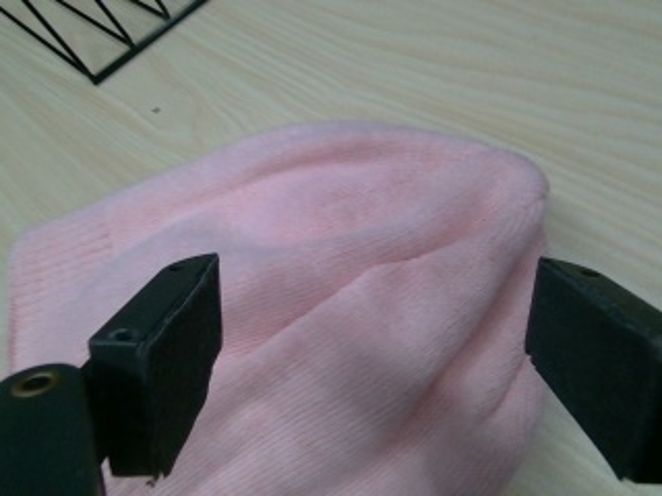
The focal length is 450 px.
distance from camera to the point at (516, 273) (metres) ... 0.15
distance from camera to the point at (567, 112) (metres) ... 0.20
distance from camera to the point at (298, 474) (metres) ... 0.14
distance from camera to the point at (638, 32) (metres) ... 0.22
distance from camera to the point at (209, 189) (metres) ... 0.19
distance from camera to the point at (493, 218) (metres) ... 0.15
